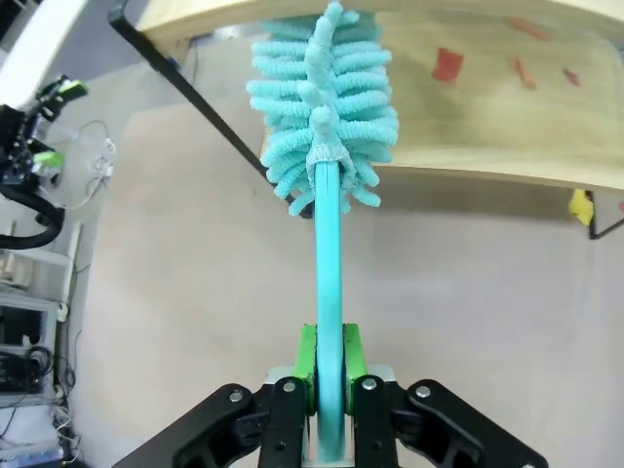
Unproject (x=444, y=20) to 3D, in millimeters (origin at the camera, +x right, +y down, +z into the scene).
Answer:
(145, -239, 308)

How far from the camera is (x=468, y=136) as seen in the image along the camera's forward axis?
10.84 inches

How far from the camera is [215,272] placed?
0.489 meters

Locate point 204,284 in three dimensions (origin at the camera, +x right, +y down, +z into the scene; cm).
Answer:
(-15.2, 6.1, 48.9)

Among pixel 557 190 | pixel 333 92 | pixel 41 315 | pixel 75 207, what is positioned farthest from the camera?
pixel 75 207

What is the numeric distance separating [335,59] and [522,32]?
30.7 cm

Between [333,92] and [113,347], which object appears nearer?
[333,92]

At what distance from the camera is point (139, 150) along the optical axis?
1.912 feet

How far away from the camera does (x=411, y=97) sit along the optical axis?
0.975 feet

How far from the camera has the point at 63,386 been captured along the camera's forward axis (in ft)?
5.149

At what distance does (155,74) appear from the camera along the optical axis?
1.907 m

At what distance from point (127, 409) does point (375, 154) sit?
0.566 m

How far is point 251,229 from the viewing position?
1.602 ft

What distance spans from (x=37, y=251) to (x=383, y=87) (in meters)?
1.999

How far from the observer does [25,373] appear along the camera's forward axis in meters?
1.335

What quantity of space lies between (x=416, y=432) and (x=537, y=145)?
274 millimetres

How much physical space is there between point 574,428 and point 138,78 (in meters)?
2.560

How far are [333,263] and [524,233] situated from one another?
375 mm

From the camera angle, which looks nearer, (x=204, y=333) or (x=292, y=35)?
(x=292, y=35)

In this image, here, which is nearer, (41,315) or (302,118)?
(302,118)

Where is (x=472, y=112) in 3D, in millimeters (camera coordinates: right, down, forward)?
(146, -116, 279)

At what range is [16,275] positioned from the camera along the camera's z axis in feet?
5.707

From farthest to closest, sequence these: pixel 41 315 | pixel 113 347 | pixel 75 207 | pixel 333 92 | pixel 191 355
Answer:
1. pixel 75 207
2. pixel 41 315
3. pixel 113 347
4. pixel 191 355
5. pixel 333 92
